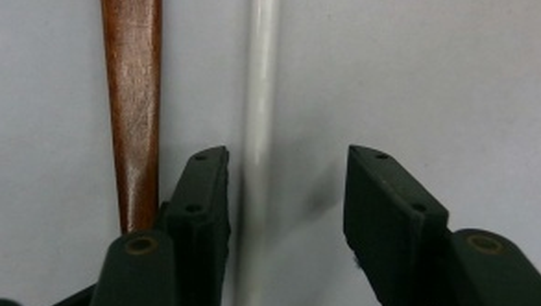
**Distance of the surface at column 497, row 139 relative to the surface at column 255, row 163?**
Approximately 7.9 centimetres.

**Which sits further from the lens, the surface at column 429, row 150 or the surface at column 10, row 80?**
The surface at column 429, row 150.

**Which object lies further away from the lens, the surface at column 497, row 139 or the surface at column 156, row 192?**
The surface at column 497, row 139.

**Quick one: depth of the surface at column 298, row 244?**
Approximately 11.5 centimetres.

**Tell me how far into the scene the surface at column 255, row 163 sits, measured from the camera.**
Approximately 11.0 centimetres.

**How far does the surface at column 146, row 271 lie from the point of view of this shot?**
Approximately 6.0 centimetres.

